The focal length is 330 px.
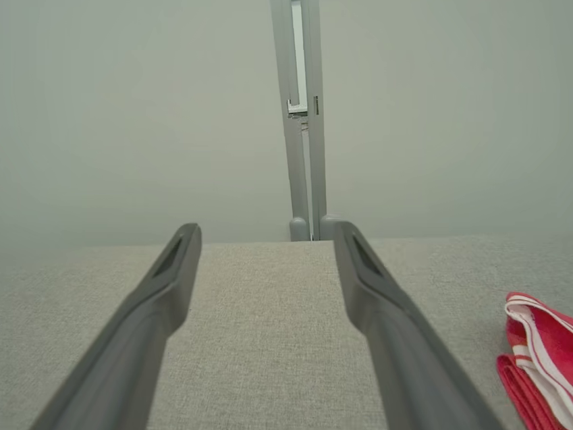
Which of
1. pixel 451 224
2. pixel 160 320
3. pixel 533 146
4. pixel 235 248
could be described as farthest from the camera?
pixel 451 224

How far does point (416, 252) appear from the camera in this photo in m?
0.41

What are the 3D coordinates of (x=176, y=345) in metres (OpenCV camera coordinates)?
(-0.098, 0.117, 0.292)

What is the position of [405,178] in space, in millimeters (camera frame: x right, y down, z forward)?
(242, -75, 704)

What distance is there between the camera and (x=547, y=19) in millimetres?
555

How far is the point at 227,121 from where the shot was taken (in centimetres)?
66.9

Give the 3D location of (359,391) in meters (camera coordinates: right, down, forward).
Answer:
(0.052, 0.128, 0.248)

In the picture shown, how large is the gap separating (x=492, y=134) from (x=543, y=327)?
50.0 cm

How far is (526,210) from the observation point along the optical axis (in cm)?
71.2

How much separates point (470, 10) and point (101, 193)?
32.59 inches

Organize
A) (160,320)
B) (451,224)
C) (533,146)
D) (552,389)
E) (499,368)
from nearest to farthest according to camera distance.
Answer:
1. (160,320)
2. (552,389)
3. (499,368)
4. (533,146)
5. (451,224)

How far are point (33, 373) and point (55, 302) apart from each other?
10.4cm

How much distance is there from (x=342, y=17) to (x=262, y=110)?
8.42 inches

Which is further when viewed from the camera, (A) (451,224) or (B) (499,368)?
(A) (451,224)

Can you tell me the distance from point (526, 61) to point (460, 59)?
107 mm

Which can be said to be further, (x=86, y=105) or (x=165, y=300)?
(x=86, y=105)

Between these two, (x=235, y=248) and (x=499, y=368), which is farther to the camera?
(x=235, y=248)

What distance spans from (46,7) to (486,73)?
2.721 feet

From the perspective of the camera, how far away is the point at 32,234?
83.0 centimetres

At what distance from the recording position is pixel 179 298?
8.1 centimetres

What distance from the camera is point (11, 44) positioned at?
60.8cm

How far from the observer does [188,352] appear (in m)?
0.28

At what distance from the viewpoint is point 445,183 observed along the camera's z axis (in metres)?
0.70
